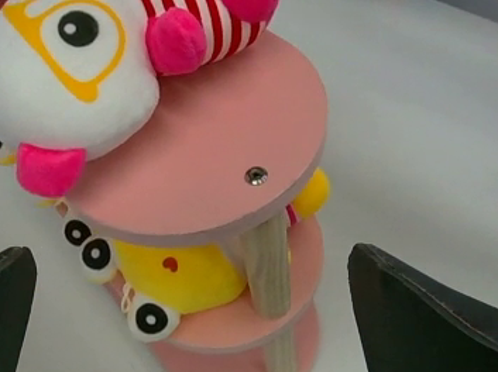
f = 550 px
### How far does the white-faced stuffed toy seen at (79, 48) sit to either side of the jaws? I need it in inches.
2.2 inches left.

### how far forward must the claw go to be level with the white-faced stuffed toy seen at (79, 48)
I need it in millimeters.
About 156 millimeters.

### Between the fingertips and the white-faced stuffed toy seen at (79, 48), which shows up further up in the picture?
The white-faced stuffed toy seen at (79, 48).

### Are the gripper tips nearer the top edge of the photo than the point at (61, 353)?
Yes.

